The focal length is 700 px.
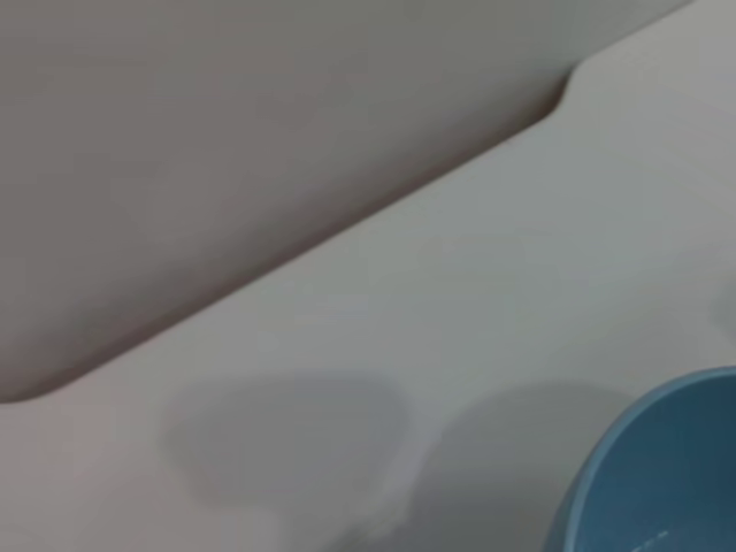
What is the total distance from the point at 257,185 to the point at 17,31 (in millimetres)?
138

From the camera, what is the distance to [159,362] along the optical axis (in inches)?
12.90

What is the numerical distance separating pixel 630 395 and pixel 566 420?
34 mm

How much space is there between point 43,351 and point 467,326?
201 millimetres

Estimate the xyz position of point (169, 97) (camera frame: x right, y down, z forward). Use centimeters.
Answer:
(-7.2, -6.9, 26.6)

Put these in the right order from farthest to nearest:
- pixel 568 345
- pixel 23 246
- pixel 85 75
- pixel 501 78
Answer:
pixel 501 78
pixel 568 345
pixel 23 246
pixel 85 75

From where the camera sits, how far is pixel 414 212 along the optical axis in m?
0.379

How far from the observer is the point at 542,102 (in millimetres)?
450

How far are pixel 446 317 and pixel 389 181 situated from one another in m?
0.101

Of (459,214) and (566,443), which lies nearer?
(566,443)

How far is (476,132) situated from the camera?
42.7 centimetres

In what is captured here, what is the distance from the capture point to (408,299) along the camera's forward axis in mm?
350

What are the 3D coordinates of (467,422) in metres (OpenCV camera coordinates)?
(0.048, 0.065, 0.316)

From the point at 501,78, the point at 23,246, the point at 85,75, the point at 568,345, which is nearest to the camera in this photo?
the point at 85,75

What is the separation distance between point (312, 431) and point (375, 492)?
0.126 feet

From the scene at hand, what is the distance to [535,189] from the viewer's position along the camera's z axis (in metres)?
0.390

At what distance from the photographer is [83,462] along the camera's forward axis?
30.1 cm

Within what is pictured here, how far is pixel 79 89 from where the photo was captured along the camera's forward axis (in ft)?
0.788

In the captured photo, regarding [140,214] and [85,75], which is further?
[140,214]

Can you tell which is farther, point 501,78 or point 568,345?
point 501,78

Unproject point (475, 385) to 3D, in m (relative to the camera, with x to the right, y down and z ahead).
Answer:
(0.053, 0.050, 0.326)

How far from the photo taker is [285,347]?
33.3 centimetres

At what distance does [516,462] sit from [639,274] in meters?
0.124
